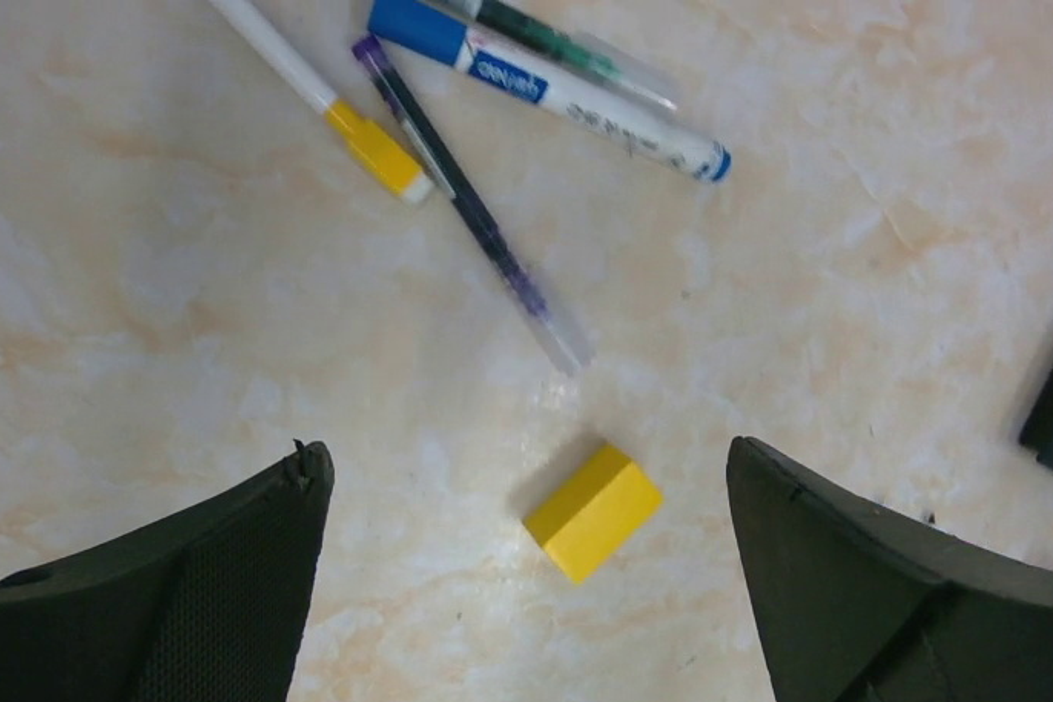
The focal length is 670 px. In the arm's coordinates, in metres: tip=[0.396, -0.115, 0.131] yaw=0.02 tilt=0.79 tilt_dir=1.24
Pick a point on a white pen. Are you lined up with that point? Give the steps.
White pen: pixel (444, 34)
Spot straight below the gripper: (436, 381)
Offset right in the picture ≈ 0.000 m
Offset up in the picture ≈ 0.119 m
Picture right, in the arm's axes = (cos(yaw), sin(yaw)) = (cos(0.02), sin(0.02)) = (1.000, 0.020)
Picture up, in the arm's axes = (-sin(yaw), cos(yaw)) = (-0.020, 1.000)
Move = offset right * picture right + offset up * picture up = 0.000 * (1.000, 0.020) + 0.119 * (-0.020, 1.000) = (-0.002, 0.119) m
New position = tip + move = (0.396, -0.115) + (-0.002, 0.119) = (0.394, 0.004) m
Distance to move = sqrt((-0.002)^2 + 0.119^2) = 0.119 m
Lined up (within 0.02 m)? 0.119 >= 0.02, so no
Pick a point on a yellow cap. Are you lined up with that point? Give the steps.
Yellow cap: pixel (372, 146)
Spot straight below the gripper: (436, 381)
Offset right in the picture ≈ -0.023 m
Offset up in the picture ≈ 0.082 m
Picture right, in the arm's axes = (cos(yaw), sin(yaw)) = (cos(0.02), sin(0.02)) = (1.000, 0.020)
Picture up, in the arm's axes = (-sin(yaw), cos(yaw)) = (-0.020, 1.000)
Move = offset right * picture right + offset up * picture up = -0.023 * (1.000, 0.020) + 0.082 * (-0.020, 1.000) = (-0.025, 0.082) m
New position = tip + move = (0.396, -0.115) + (-0.025, 0.082) = (0.371, -0.033) m
Distance to move = sqrt((-0.025)^2 + 0.082^2) = 0.086 m
Lined up (within 0.02 m)? 0.086 >= 0.02, so no
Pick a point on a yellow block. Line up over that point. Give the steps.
Yellow block: pixel (602, 506)
Spot straight below the gripper: (436, 381)
Offset right in the picture ≈ 0.060 m
Offset up in the picture ≈ -0.048 m
Picture right, in the arm's axes = (cos(yaw), sin(yaw)) = (cos(0.02), sin(0.02)) = (1.000, 0.020)
Picture up, in the arm's axes = (-sin(yaw), cos(yaw)) = (-0.020, 1.000)
Move = offset right * picture right + offset up * picture up = 0.060 * (1.000, 0.020) + (-0.048) * (-0.020, 1.000) = (0.061, -0.047) m
New position = tip + move = (0.396, -0.115) + (0.061, -0.047) = (0.457, -0.162) m
Distance to move = sqrt(0.061^2 + (-0.047)^2) = 0.077 m
Lined up to begin with (within 0.02 m)? 0.077 >= 0.02, so no
